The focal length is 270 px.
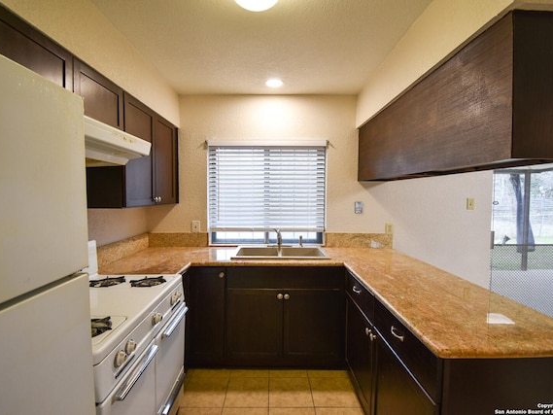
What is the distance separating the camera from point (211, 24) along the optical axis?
157 centimetres

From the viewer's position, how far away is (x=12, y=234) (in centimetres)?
49

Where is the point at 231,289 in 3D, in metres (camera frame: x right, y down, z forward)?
(-0.36, 0.65, 2.12)

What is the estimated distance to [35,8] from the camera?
1.06m

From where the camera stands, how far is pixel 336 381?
6.76 feet

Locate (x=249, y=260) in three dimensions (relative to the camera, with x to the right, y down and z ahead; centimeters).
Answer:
(-22, 43, 214)

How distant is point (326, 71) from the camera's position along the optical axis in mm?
2164

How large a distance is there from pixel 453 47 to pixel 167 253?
95.1 inches

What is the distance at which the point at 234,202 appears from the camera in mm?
2744

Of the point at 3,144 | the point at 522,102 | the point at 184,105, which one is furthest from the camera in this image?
the point at 184,105

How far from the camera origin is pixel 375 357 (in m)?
1.51

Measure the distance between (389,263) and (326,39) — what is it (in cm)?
165

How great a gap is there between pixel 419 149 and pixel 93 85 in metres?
1.84

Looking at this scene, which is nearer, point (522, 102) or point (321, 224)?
point (522, 102)

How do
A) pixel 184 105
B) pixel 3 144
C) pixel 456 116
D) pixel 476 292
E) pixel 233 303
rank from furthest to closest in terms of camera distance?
pixel 184 105
pixel 233 303
pixel 476 292
pixel 456 116
pixel 3 144

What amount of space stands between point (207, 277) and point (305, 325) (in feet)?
2.85

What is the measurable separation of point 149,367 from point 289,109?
2343 mm

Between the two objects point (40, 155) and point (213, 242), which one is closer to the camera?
point (40, 155)

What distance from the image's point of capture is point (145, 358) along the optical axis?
1160 millimetres

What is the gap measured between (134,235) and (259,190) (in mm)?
1254

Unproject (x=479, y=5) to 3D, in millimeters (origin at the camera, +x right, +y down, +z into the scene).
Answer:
(807, -806, 1097)

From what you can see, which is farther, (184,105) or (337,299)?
(184,105)

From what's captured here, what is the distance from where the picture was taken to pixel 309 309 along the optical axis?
7.01 feet
